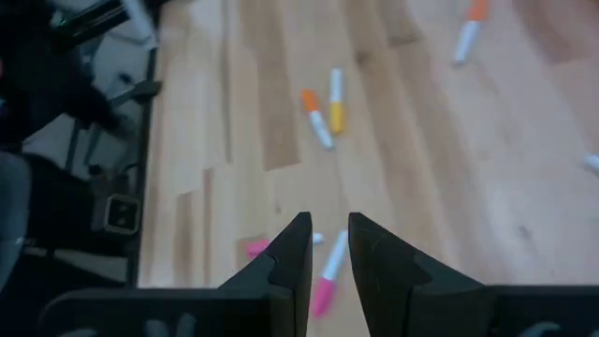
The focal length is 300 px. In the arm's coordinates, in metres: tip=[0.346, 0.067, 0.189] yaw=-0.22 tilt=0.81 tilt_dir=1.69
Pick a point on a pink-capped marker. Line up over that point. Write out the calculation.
Pink-capped marker: at (325, 286)
Where the gripper would land: (383, 267)
Gap right in the picture ≈ -0.055 m
Gap up in the picture ≈ -0.016 m
Picture right, in the arm's axes = (cos(yaw), sin(yaw)) = (cos(-0.22), sin(-0.22)) = (0.976, -0.218)
Picture up, in the arm's axes = (-sin(yaw), cos(yaw)) = (0.218, 0.976)
Move = gap right × picture right + gap up × picture up = -0.055 × (0.976, -0.218) + (-0.016) × (0.218, 0.976) = (-0.057, -0.004) m
Target = tip + move = (0.346, 0.067) + (-0.057, -0.004) = (0.289, 0.063) m
Length of the move = √((-0.057)² + (-0.004)²) = 0.057 m
Lined up to begin with (within 0.02 m)? 0.057 ≥ 0.02, so no
